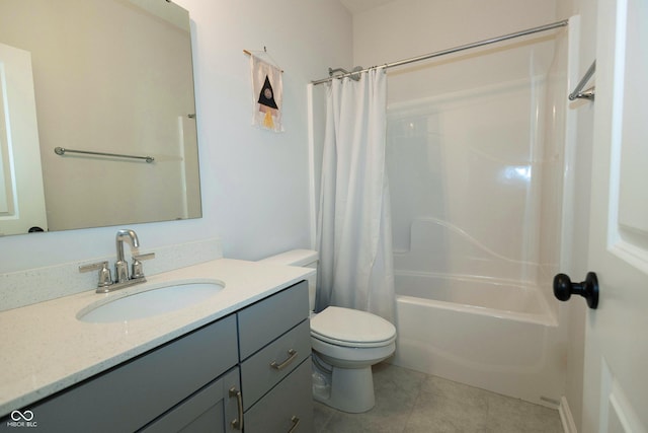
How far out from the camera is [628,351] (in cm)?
39

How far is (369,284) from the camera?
5.96 ft

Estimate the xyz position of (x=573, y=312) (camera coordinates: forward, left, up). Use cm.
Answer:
(131, -115, -44)

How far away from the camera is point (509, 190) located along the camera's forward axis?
218cm

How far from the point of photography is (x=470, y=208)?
7.63 ft

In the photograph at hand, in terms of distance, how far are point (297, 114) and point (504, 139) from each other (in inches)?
62.7

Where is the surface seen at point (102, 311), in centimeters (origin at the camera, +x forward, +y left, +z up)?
(86, 67, -29)

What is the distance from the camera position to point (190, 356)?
682 millimetres

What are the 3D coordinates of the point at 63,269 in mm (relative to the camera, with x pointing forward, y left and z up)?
(876, 804, -162)

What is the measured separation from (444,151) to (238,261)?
6.37ft

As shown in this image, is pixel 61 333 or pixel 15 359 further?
pixel 61 333

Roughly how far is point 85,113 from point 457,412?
2.06 metres

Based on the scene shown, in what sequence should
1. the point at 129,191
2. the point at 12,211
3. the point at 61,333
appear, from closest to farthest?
the point at 61,333 → the point at 12,211 → the point at 129,191

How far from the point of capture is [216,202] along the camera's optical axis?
4.52 feet

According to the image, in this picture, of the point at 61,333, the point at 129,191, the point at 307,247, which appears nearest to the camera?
the point at 61,333

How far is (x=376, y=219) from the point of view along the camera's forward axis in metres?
1.78

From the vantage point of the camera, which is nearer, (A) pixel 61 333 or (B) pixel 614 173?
(B) pixel 614 173

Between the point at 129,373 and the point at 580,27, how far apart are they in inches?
82.3

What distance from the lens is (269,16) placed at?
167cm

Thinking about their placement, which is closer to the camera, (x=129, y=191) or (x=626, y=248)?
(x=626, y=248)

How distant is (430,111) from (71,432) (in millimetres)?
2679

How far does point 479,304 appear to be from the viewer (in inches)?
88.6

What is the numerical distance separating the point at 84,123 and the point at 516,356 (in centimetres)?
217
